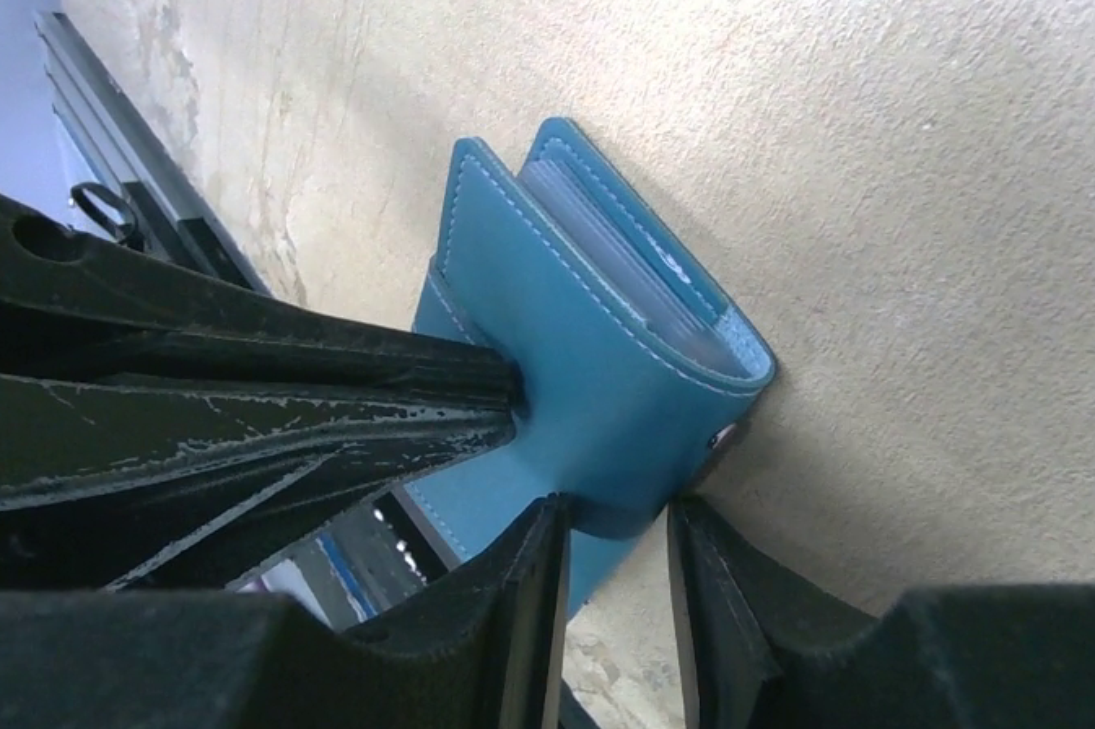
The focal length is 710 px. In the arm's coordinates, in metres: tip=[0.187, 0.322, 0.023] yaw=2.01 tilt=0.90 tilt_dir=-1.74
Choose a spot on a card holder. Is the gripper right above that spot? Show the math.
Card holder: pixel (567, 283)
Where the gripper would land: (624, 523)
Offset right in the image: about -0.006 m
Offset up in the image: about 0.051 m
Image right, in the arm's axes = (cos(yaw), sin(yaw)) = (cos(2.01), sin(2.01)) = (-0.425, 0.905)
Image up, in the arm's axes = (-sin(yaw), cos(yaw)) = (-0.905, -0.425)
Move = offset right * image right + offset up * image up = -0.006 * (-0.425, 0.905) + 0.051 * (-0.905, -0.425) = (-0.044, -0.027) m
Target = tip + move = (0.187, 0.322) + (-0.044, -0.027) = (0.143, 0.295) m
Length of the move = sqrt((-0.044)^2 + (-0.027)^2) = 0.052 m
Lined up (within 0.02 m)? 0.052 >= 0.02, so no
